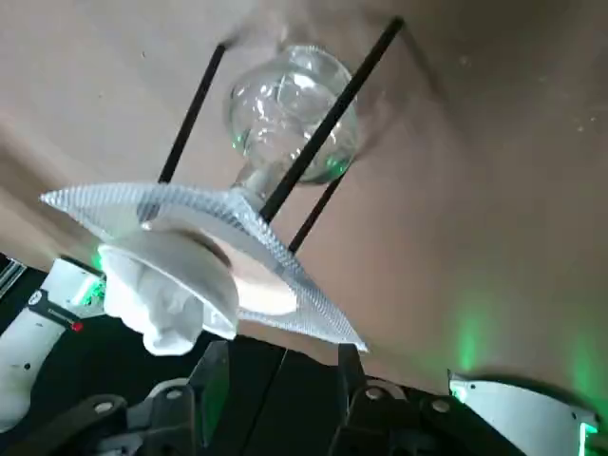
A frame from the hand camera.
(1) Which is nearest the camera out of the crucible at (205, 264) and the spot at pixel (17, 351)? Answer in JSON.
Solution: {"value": "crucible at (205, 264)"}
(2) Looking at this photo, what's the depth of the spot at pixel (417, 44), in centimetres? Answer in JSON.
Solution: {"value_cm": 18.0}
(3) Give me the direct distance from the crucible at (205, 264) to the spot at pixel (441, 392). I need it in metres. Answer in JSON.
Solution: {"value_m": 0.687}
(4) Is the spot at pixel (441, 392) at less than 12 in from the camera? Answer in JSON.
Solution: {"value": false}
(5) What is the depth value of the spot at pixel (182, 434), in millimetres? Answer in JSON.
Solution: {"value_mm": 81}
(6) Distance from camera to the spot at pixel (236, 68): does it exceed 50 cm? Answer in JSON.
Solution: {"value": false}
